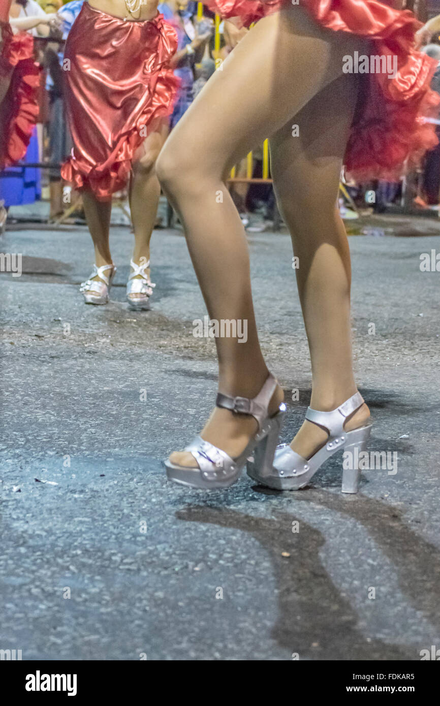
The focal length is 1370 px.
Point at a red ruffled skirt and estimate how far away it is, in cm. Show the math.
Pixel: (114, 94)
Opposite edges: (97, 197), (128, 21)
Apparent size = sqrt((128 - 97)^2 + (197 - 21)^2) = 179 px
True size: about 57.1 cm
Depth = focal length * true size / apparent size = 1370 * 57.1 / 179 = 437.0 cm
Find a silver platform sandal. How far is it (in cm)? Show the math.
Pixel: (306, 469)
Opposite edges: (260, 483), (370, 425)
Apparent size = sqrt((370 - 260)^2 + (483 - 425)^2) = 124 px
True size: about 21.5 cm
Depth = focal length * true size / apparent size = 1370 * 21.5 / 124 = 237.5 cm
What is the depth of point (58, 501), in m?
2.281
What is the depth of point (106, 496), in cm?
230.8
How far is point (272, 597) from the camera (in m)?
1.961
